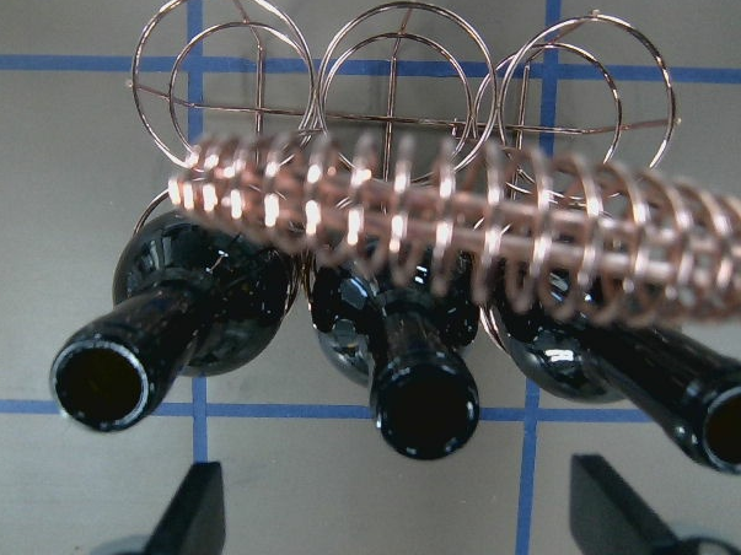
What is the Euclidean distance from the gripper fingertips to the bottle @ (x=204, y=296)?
approx. 0.081 meters
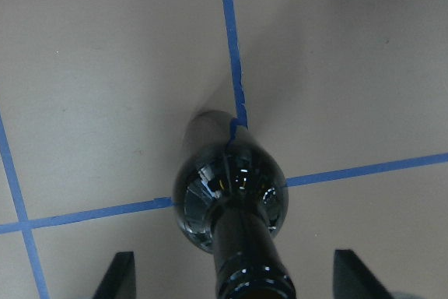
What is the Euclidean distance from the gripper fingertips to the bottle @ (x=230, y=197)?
approx. 0.042 meters
